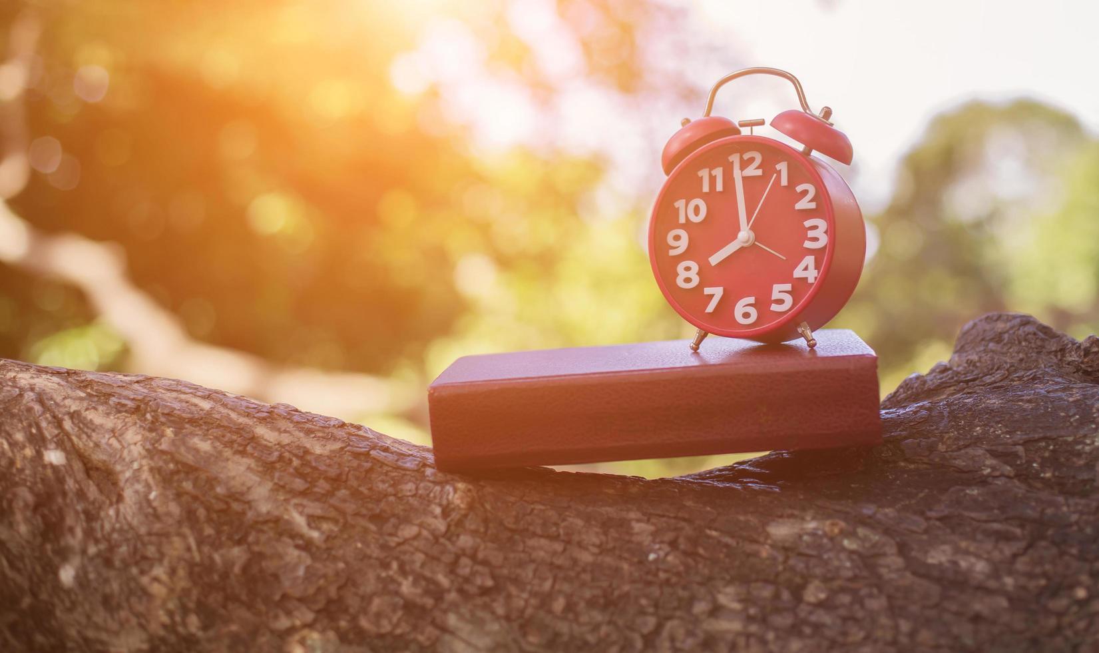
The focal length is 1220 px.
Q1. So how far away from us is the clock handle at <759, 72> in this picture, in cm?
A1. 56.4 cm

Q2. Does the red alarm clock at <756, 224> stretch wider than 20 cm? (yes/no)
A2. no

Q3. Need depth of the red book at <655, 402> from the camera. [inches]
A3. 20.0 in

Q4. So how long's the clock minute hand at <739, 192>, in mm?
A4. 35 mm

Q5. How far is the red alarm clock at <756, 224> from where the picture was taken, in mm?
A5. 548 mm

